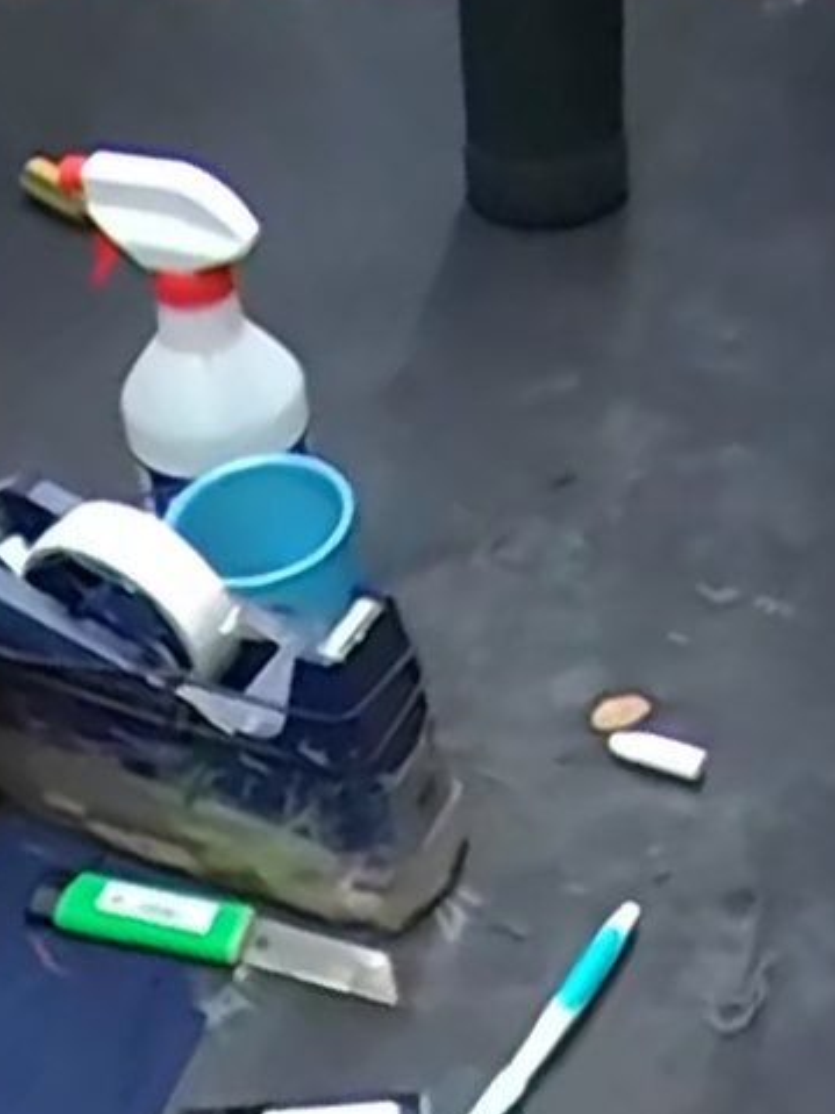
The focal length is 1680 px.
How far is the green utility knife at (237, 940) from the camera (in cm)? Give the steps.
Edge pixels: (34, 893), (396, 972)
Physical size across the view ≈ 13.1 cm
Size in pixels = √((396 - 34)² + (972 - 893)²) = 371 px
Depth = focal length × physical size / size in pixels = 1680 × 13.1 / 371 = 59.3 cm
